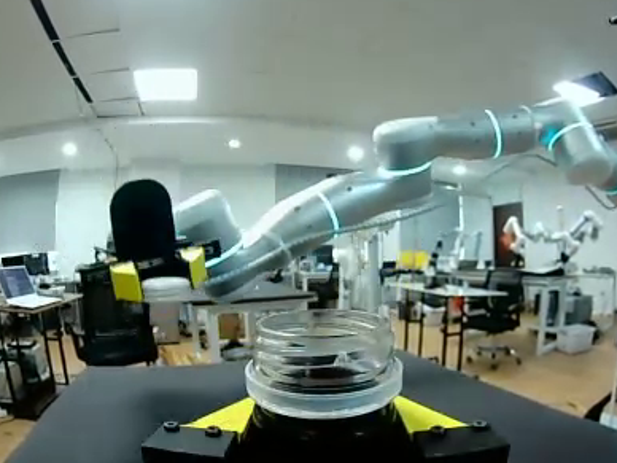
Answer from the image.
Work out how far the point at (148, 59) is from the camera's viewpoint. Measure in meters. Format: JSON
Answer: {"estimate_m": 1.896}
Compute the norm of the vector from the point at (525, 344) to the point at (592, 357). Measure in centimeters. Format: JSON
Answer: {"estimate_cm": 90.0}
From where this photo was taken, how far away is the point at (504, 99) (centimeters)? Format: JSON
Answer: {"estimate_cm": 252.3}
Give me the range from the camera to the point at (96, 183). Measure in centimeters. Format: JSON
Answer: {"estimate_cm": 333.8}
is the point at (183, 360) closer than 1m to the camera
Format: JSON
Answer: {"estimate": false}
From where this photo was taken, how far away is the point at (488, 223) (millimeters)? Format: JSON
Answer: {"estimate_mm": 4974}
